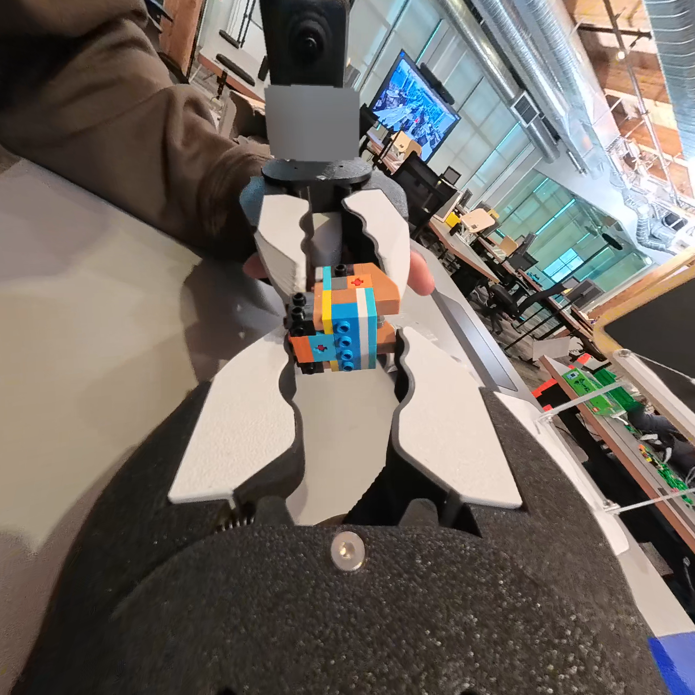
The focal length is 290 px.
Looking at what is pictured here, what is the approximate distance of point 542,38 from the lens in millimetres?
3796

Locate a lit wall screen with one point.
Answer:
(413, 109)

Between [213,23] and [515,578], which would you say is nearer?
[515,578]

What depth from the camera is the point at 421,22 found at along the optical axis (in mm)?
4907

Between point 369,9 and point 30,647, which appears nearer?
point 30,647

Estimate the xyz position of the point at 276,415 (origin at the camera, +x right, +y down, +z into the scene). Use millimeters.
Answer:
(-20, 19, 81)

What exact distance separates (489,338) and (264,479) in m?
0.696

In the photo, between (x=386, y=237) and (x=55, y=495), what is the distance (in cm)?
18.6

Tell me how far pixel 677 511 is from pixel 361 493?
166.9 centimetres

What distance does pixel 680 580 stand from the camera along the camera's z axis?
3.498ft

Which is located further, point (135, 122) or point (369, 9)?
point (369, 9)

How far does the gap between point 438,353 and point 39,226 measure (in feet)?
0.892

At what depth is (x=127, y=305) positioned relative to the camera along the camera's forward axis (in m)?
0.198

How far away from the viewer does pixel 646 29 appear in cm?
315.7

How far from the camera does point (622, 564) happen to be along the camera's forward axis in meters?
0.361

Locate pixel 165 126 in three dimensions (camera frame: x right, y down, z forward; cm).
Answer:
(-15.1, -18.4, 24.3)

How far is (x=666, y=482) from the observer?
134.6cm

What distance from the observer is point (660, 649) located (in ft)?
0.779
